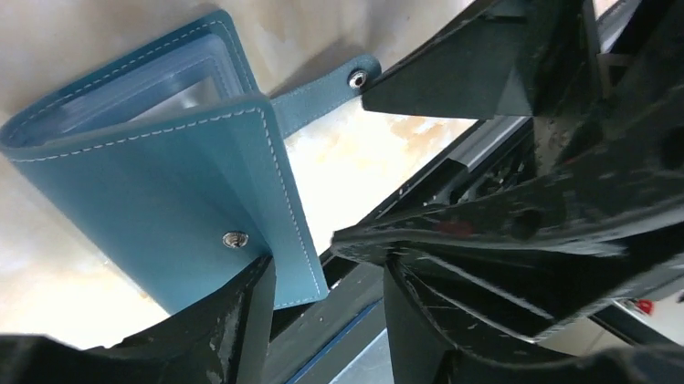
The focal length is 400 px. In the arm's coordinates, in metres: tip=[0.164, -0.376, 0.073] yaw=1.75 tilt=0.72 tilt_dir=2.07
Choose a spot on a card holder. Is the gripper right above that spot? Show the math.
Card holder: pixel (146, 146)
Spot straight below the gripper: (312, 258)
Error right in the picture ≈ -0.045 m
Error up in the picture ≈ 0.058 m
Picture right, in the arm's axes = (cos(yaw), sin(yaw)) = (cos(1.75), sin(1.75)) = (-0.178, 0.984)
Picture up, in the arm's axes = (-sin(yaw), cos(yaw)) = (-0.984, -0.178)
Move = error right · picture right + error up · picture up = -0.045 · (-0.178, 0.984) + 0.058 · (-0.984, -0.178) = (-0.049, -0.055) m
Goal = tip + move = (0.164, -0.376) + (-0.049, -0.055) = (0.115, -0.431) m
Length of the move = √((-0.049)² + (-0.055)²) = 0.074 m
Lined up (within 0.02 m)? 0.074 ≥ 0.02, so no
